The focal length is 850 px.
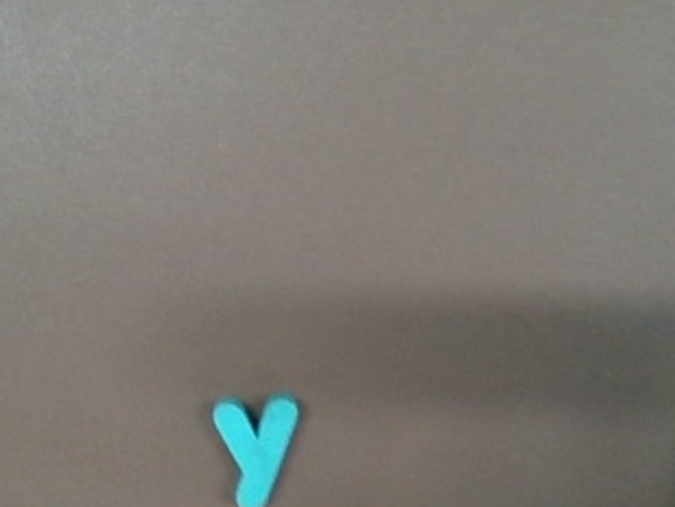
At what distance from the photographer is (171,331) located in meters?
0.237

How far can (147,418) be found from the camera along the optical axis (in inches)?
9.39

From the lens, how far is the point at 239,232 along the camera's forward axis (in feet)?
0.771

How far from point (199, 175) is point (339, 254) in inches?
1.73

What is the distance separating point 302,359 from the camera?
0.240m

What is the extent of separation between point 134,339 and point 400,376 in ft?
0.251

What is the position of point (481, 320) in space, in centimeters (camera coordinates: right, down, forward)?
(4.0, 1.9, 24.1)

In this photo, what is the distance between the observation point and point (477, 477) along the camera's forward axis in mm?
246

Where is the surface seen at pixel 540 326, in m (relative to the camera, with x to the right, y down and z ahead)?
(0.056, 0.021, 0.242)

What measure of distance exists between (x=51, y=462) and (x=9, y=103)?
4.05 inches

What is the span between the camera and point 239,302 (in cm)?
23.7

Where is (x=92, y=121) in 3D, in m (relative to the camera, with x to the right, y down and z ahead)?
(-0.067, -0.036, 0.230)

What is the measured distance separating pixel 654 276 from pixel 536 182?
42 millimetres

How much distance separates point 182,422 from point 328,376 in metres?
0.045

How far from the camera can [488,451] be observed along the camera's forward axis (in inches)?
9.64

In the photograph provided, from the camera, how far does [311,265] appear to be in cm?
23.7

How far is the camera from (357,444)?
0.243 metres

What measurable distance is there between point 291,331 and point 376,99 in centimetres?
6.6
